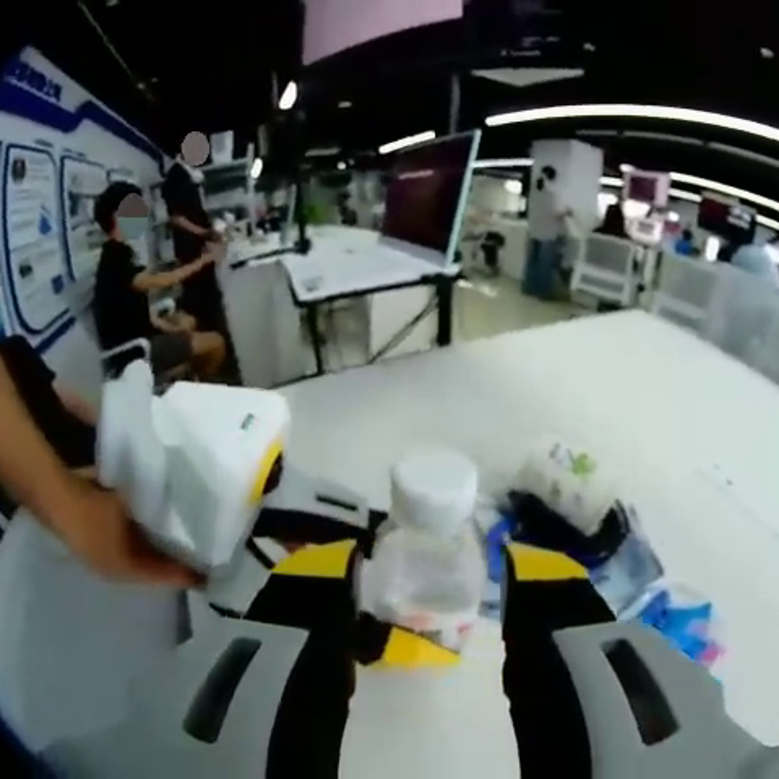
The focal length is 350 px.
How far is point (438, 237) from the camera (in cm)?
53.6
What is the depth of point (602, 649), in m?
0.050
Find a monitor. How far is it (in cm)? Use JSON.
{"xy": [429, 177], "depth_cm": 55.2}
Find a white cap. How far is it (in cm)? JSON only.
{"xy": [432, 482], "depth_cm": 12.0}
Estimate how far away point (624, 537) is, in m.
0.256
